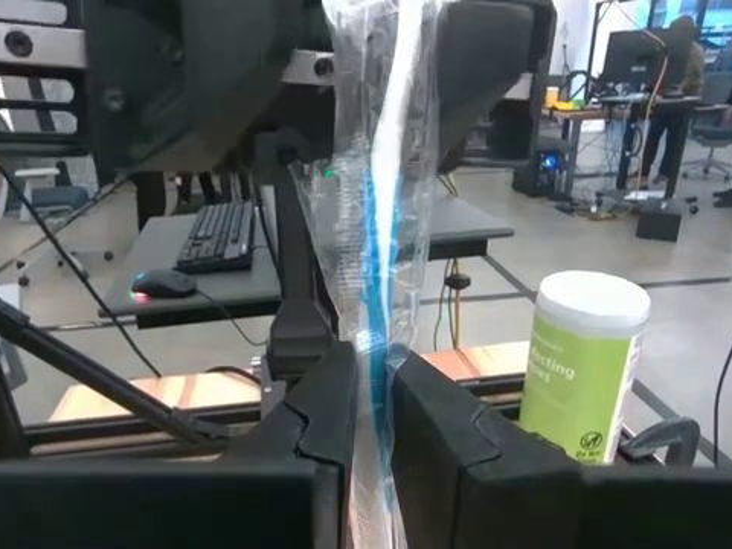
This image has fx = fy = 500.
Does the point at (593, 328) appear deeper in the image than the point at (600, 83)? True or false?
false

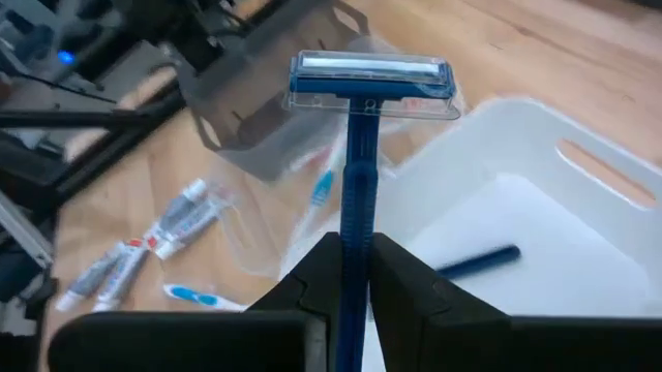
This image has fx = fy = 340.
Does the point at (302, 155) appear deeper in the image than the point at (154, 198)? True or false?
false

